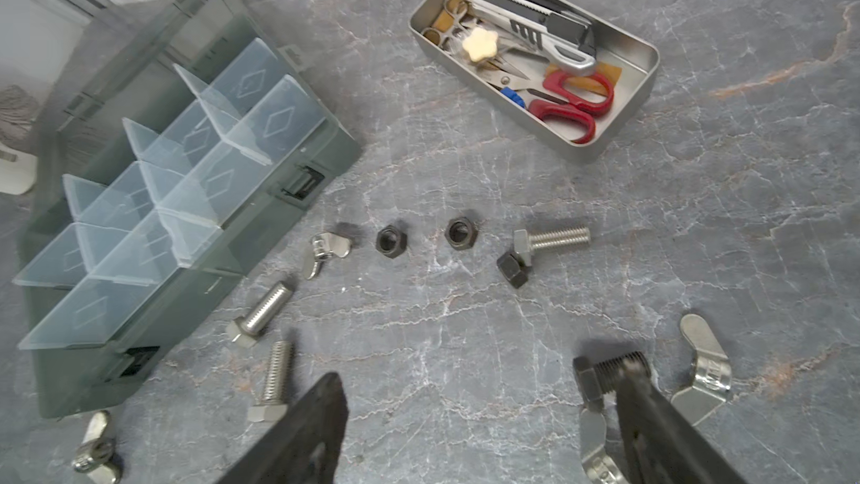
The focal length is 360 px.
**The silver screw near (268, 409) - right of the hand or not? Answer yes or no.**
no

**The metal tin near (624, 51) - right of the hand or not? Answer yes or no.**
yes

**Self-check: in my camera frame, up or down to aim at the silver screw near (268, 409)?**
down

**I'd like to know the vertical offset, gripper frame, from my fingers' line to the metal tin near (624, 51).**
up by 2.2 in

